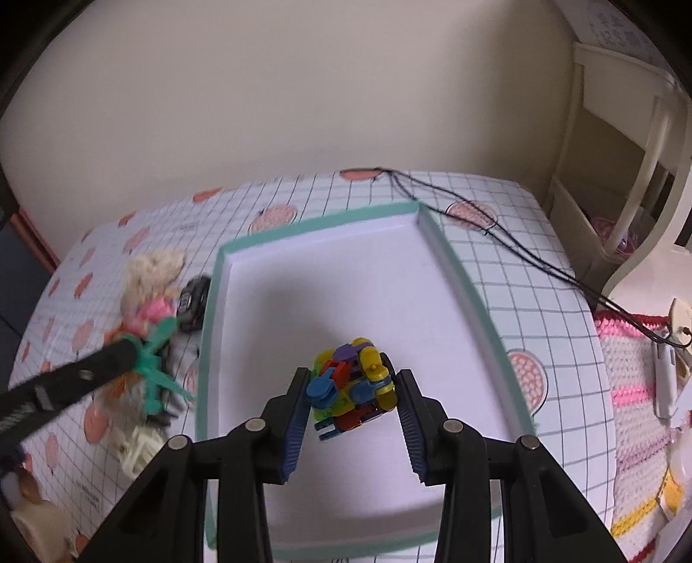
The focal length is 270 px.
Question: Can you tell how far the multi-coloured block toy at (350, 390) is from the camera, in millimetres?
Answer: Its depth is about 107 mm.

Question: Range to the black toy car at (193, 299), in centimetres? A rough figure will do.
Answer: It's 23 cm away.

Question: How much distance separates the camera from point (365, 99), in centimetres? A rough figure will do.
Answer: Looks like 31 cm.

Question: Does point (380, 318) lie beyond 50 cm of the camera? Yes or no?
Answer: no

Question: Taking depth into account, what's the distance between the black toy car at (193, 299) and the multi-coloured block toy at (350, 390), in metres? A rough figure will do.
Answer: Somewhere around 0.20 m.

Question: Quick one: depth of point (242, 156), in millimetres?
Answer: Around 397 mm.

